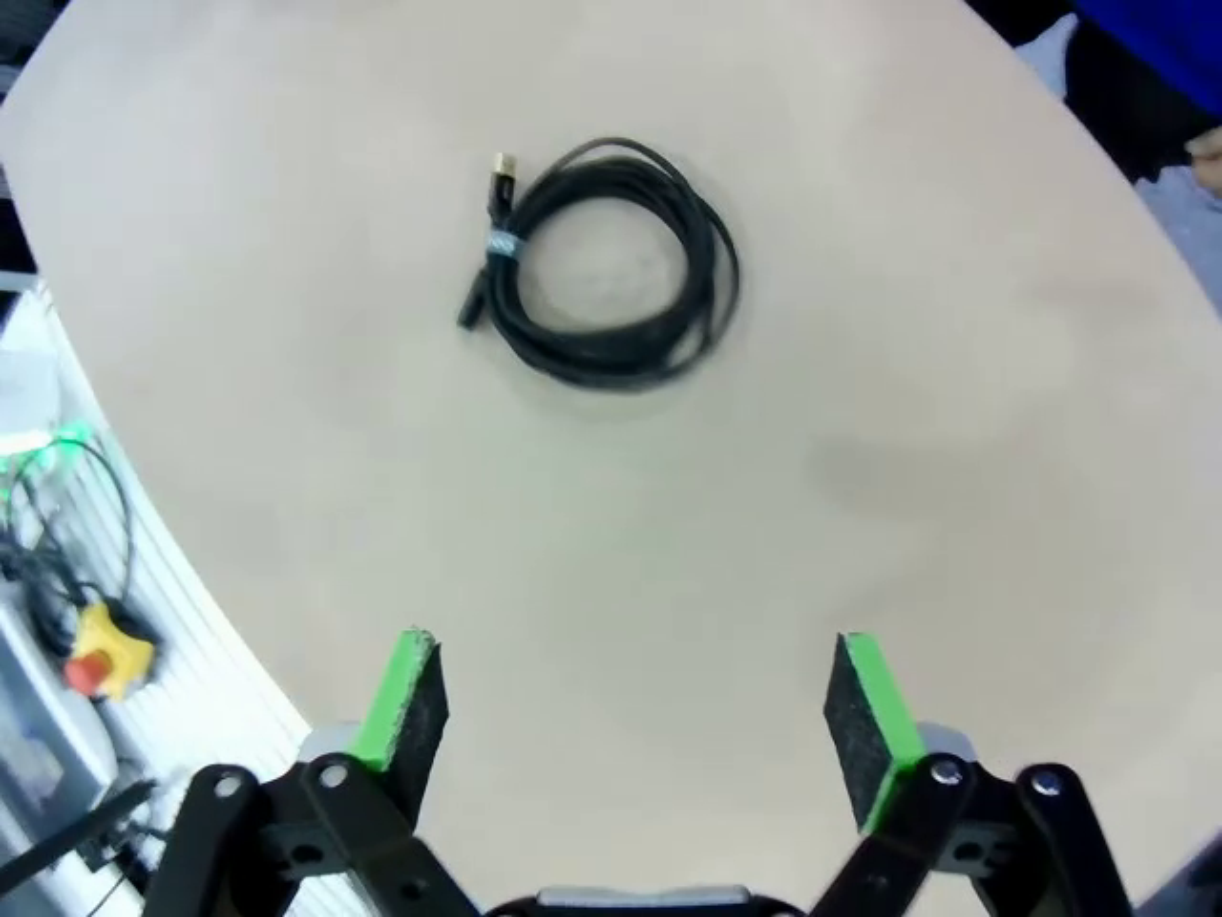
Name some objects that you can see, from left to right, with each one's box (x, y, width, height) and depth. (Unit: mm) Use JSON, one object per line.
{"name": "yellow emergency stop button", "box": [65, 602, 90, 97], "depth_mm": 539}
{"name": "coiled black cable", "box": [458, 138, 283, 254], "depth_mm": 332}

